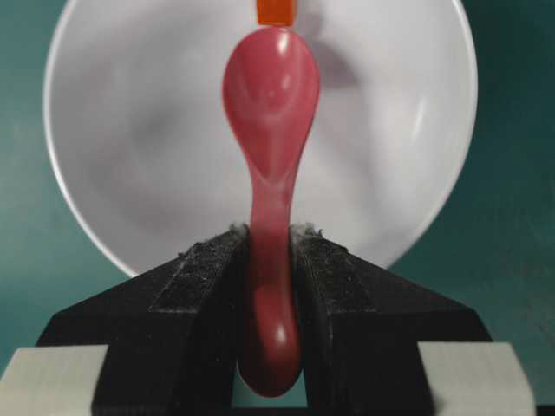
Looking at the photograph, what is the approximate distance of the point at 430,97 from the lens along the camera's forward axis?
0.211 m

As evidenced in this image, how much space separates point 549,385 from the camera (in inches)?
9.47

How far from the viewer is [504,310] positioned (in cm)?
24.4

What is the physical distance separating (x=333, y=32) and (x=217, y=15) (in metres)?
0.052

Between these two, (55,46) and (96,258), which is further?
(96,258)

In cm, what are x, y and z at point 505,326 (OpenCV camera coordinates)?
(10.0, 4.8, 24.4)

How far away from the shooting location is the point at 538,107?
0.240 m

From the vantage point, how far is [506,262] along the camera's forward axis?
24.3 cm

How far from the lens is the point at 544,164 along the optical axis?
0.787 ft

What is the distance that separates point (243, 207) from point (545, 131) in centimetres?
13.3

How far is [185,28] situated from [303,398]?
0.175 metres

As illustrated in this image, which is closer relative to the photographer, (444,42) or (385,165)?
(444,42)

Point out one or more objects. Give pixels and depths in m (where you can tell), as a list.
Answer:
- bowl (131, 130): 0.245 m
- red block (276, 11)
- spoon (270, 130)

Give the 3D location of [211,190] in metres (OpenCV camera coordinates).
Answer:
(-0.028, -0.012, 0.253)

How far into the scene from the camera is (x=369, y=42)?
23.2 cm

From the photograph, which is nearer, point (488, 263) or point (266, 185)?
point (266, 185)

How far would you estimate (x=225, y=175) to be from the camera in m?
0.256

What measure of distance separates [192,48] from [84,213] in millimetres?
90
